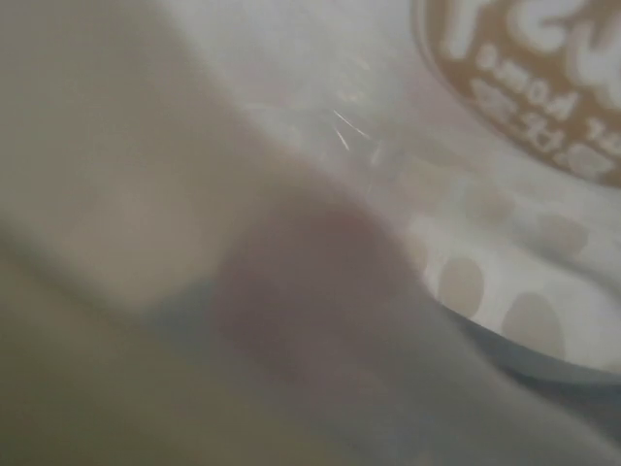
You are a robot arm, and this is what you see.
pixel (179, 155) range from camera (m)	0.227
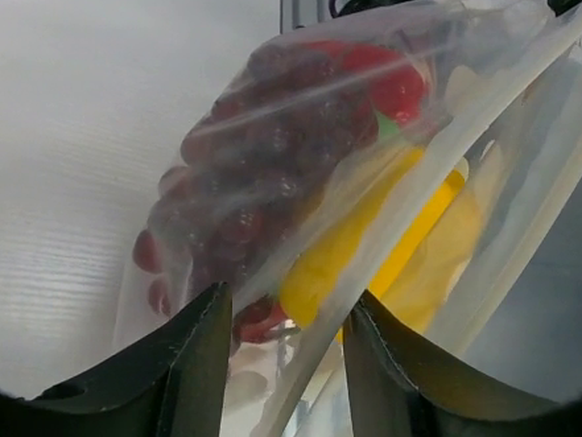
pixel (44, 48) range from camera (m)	0.377
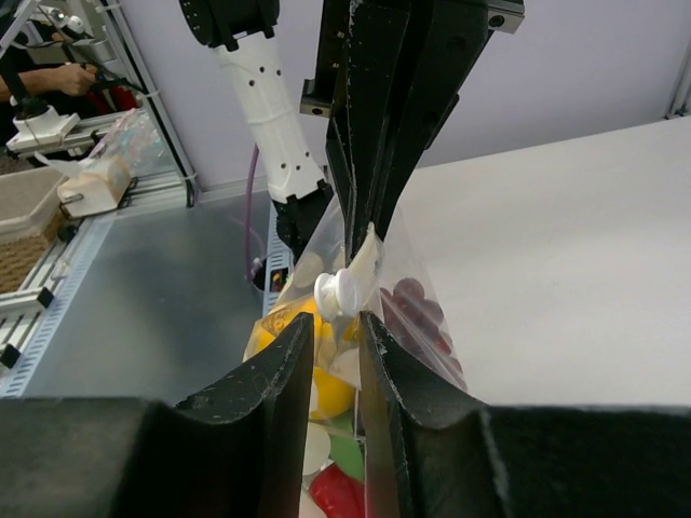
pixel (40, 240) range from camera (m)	0.860
